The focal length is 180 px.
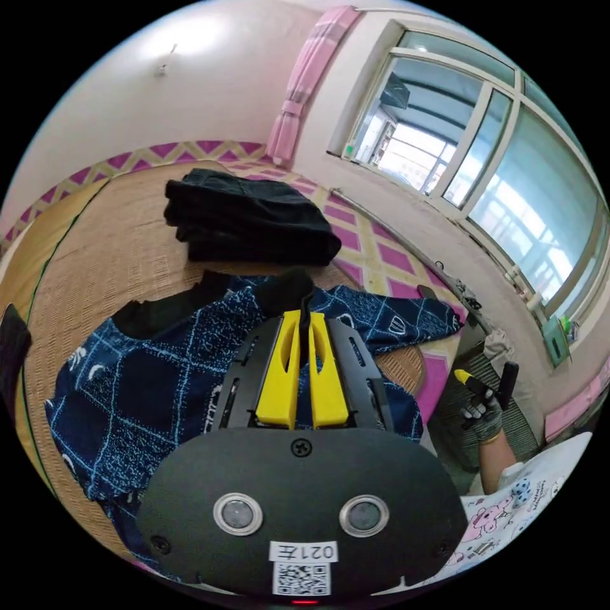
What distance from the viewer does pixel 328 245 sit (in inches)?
18.22

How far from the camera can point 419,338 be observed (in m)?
0.428

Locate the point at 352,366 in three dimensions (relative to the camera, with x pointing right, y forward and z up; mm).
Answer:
(21, 82, -27)

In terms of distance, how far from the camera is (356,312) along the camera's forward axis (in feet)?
1.445

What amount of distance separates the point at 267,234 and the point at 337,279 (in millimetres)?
235

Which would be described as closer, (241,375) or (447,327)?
(241,375)

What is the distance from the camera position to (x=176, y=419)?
0.590 ft

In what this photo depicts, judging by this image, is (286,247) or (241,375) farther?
(286,247)

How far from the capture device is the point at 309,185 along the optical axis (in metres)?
1.176

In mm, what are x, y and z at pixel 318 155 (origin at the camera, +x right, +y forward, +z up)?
(82, 1163, 1286)

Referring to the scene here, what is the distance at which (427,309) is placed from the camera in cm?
54.8

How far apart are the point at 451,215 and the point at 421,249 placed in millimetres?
305

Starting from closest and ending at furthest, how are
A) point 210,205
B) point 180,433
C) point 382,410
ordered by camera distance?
1. point 382,410
2. point 180,433
3. point 210,205

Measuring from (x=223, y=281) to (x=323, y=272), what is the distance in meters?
0.280

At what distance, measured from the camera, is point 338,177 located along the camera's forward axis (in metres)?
1.121

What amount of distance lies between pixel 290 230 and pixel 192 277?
0.245 meters

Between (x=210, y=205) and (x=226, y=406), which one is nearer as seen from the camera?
(x=226, y=406)

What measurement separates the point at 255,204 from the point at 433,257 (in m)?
0.987

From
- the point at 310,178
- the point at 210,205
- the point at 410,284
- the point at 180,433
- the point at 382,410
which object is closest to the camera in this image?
the point at 382,410

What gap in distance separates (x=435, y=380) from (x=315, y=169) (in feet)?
5.373

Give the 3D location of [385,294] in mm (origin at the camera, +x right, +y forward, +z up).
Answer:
(248, 545, 52)

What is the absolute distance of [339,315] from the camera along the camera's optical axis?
15.95 inches

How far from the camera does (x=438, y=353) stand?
1.457 ft
